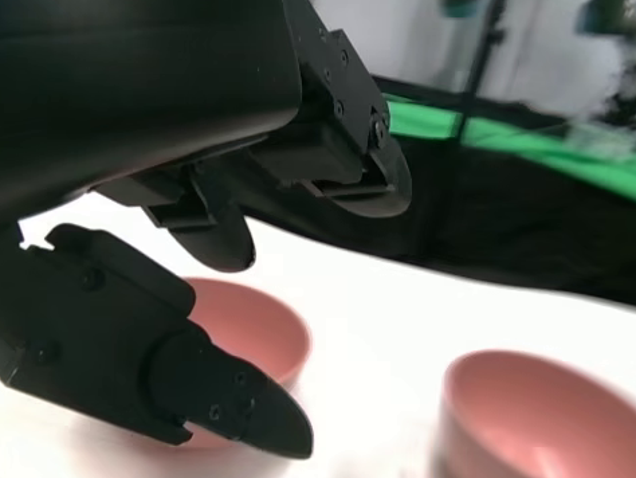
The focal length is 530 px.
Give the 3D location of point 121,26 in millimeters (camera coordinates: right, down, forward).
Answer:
(-24, -26, 65)

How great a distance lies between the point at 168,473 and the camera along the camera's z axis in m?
0.254

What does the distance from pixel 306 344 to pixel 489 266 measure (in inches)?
27.98

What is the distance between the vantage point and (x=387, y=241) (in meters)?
0.920

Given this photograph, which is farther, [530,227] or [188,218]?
[530,227]

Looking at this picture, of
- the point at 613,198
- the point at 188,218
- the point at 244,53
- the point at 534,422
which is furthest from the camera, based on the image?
the point at 613,198

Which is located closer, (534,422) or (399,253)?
(534,422)

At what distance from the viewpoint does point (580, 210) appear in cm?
87.8

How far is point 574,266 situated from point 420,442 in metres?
0.700

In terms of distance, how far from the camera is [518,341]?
0.468 meters

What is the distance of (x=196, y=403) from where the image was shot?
10.7cm

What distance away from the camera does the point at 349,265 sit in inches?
21.75

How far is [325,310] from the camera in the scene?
1.469 feet

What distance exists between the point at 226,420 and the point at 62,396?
0.110 feet

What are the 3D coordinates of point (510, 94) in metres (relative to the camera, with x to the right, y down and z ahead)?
(0.698, -0.523, 1.944)

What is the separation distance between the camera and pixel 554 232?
2.930 ft

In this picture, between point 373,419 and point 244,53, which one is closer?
point 244,53

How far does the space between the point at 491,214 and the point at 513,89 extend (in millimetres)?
1221

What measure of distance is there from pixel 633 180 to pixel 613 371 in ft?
1.761

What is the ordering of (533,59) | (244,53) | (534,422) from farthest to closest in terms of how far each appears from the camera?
(533,59), (534,422), (244,53)

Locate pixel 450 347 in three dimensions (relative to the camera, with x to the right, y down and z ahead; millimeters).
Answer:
(108, 89, 434)

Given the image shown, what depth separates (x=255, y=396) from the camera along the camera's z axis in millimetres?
116
